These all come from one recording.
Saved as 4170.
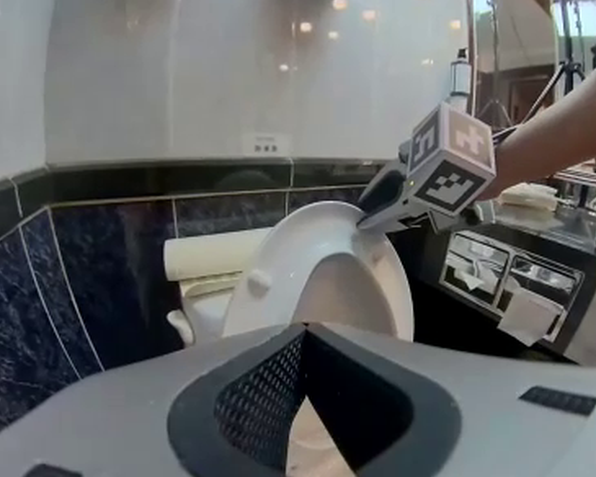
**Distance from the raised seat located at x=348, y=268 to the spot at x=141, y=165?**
15.0 in.

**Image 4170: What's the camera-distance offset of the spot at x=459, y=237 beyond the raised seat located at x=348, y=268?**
7.2 in.

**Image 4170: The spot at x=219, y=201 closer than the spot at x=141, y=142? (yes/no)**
No.

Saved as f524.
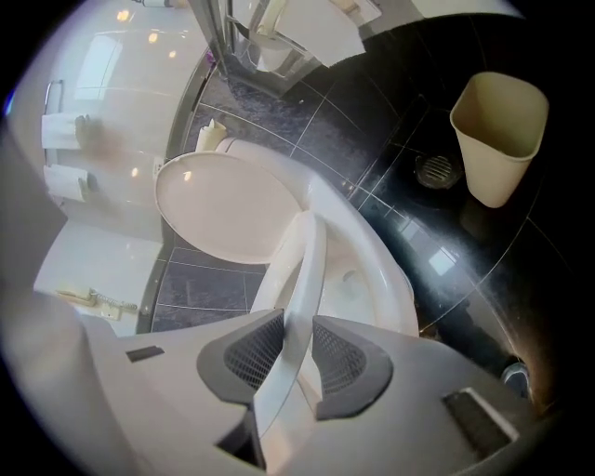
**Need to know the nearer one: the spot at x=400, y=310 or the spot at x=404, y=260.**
The spot at x=400, y=310.

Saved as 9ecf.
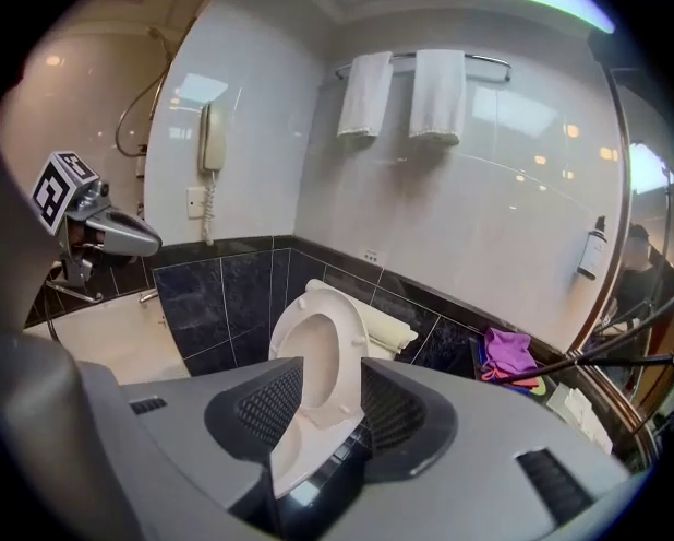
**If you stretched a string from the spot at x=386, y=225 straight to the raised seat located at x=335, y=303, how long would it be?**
11.6 in.

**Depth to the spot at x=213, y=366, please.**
24.0 in.

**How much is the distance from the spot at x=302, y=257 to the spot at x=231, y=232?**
12.9 in.

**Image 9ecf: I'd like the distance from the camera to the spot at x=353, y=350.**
15.3 in.

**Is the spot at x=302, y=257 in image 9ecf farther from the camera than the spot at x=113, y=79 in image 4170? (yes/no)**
Yes.

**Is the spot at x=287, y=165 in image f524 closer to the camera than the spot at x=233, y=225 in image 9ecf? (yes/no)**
Yes.

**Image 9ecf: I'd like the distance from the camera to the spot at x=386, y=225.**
20.2 in.

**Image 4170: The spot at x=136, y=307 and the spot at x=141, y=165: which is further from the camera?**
The spot at x=136, y=307.

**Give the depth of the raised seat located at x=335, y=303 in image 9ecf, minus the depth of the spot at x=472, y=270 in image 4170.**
-3.0 in.

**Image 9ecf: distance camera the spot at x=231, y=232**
20.6 in.

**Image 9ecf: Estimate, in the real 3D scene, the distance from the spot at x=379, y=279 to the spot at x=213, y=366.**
33.9 in.

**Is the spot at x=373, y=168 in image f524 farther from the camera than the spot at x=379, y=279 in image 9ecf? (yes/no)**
Yes.

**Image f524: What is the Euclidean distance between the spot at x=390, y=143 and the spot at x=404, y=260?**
23.4 in.

